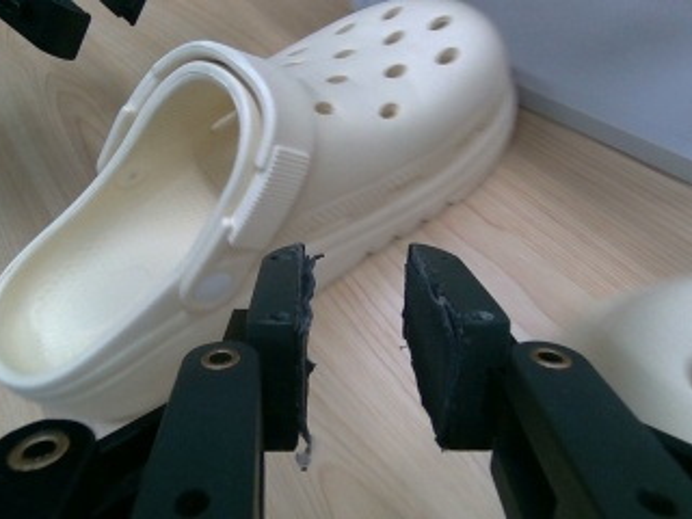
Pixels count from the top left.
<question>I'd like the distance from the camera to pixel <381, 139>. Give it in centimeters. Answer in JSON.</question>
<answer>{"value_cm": 18.1}</answer>
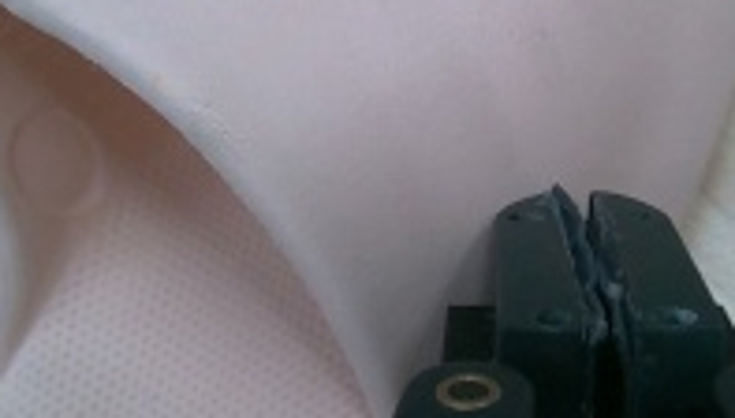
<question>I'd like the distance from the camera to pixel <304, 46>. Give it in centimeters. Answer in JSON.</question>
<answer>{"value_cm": 9.3}</answer>
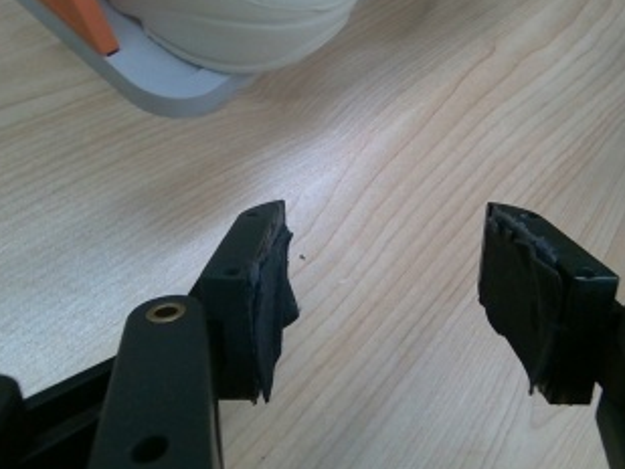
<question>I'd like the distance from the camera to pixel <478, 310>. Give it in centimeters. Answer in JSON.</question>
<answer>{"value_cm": 17.7}</answer>
